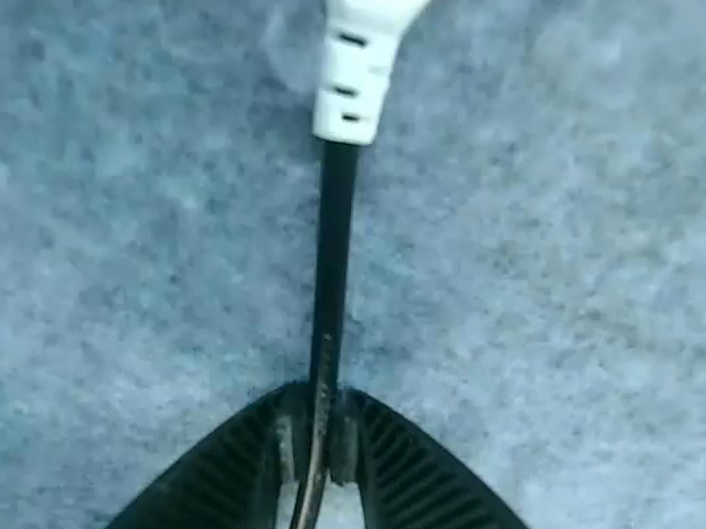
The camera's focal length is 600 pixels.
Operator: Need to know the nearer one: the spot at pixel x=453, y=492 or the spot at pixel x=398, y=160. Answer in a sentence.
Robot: Of the spot at pixel x=453, y=492 and the spot at pixel x=398, y=160, the one in front from the camera's view is the spot at pixel x=453, y=492.
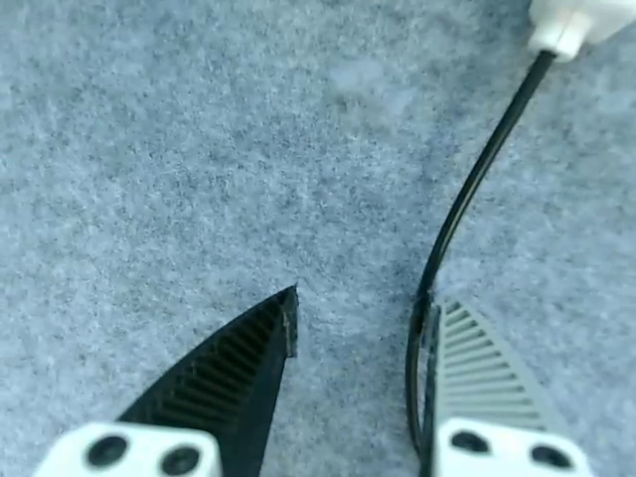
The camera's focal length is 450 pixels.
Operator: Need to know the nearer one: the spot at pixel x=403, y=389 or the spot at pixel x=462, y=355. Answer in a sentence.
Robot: Of the spot at pixel x=403, y=389 and the spot at pixel x=462, y=355, the one in front from the camera's view is the spot at pixel x=462, y=355.
